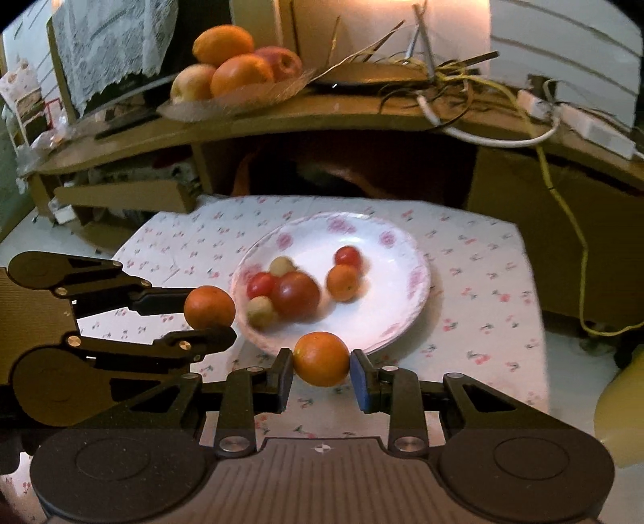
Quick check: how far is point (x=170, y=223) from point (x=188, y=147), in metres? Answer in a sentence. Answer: The estimated distance from point (x=188, y=147) to point (x=170, y=223) is 0.160 m.
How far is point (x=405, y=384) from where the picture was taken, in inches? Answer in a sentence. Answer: Point (x=405, y=384) sits 3.5 in from the camera.
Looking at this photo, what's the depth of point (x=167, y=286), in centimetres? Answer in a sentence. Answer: The camera is separated from point (x=167, y=286) by 33.8 cm.
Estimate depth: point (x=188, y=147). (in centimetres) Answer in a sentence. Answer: From the viewpoint of this photo, point (x=188, y=147) is 47.8 cm away.
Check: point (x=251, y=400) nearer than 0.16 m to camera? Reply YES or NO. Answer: YES
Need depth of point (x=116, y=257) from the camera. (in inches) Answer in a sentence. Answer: The distance from the camera to point (x=116, y=257) is 15.6 in.
